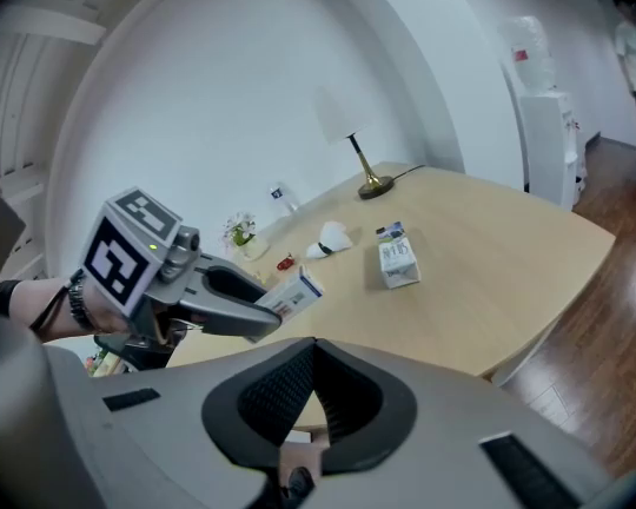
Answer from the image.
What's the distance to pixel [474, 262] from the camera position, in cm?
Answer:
19
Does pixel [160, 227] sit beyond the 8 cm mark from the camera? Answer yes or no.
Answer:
yes
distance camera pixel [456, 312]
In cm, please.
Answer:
17
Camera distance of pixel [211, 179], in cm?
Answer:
92
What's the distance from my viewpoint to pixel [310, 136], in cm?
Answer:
84
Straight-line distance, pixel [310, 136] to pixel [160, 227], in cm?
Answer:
94
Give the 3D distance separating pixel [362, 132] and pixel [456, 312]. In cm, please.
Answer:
98
